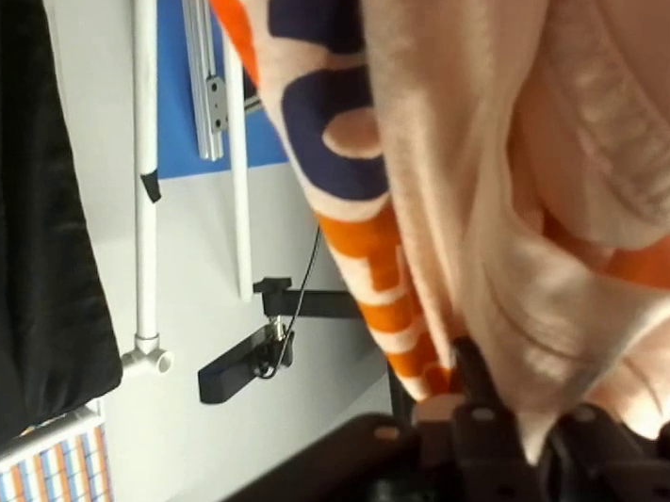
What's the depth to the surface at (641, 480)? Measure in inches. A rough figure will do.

4in

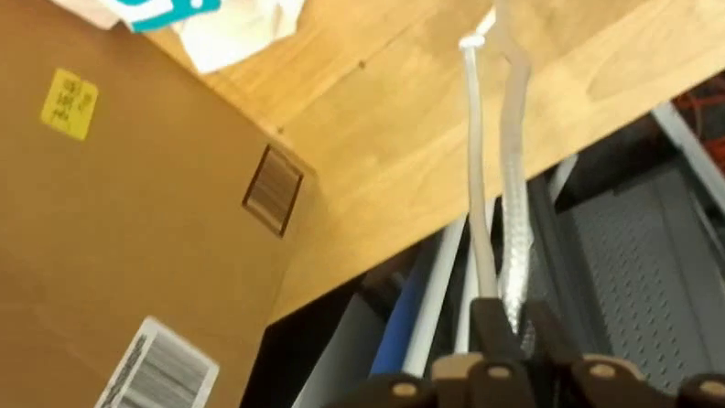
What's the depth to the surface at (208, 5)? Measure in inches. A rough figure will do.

15in

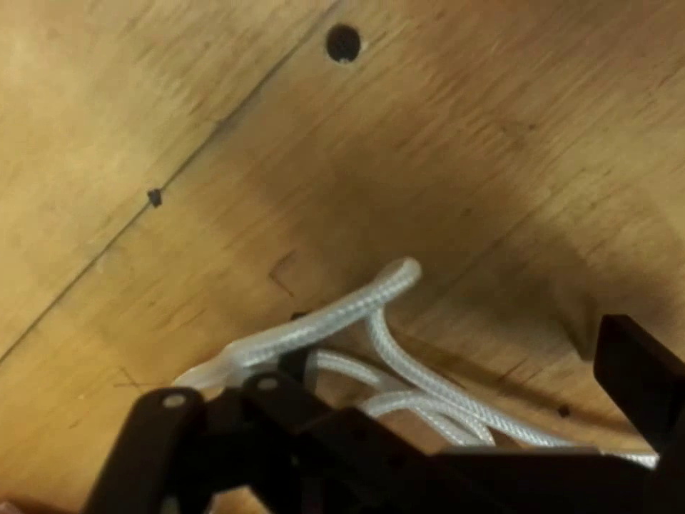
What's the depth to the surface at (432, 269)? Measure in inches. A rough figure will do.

6in

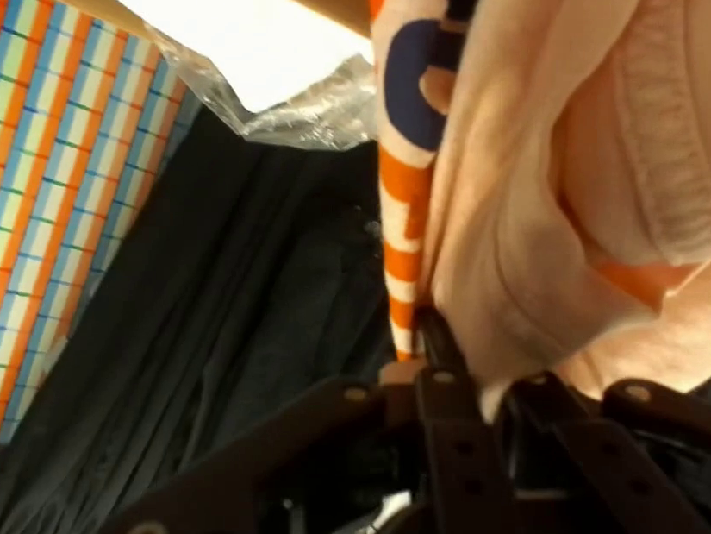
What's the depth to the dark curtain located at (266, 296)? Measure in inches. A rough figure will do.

30in

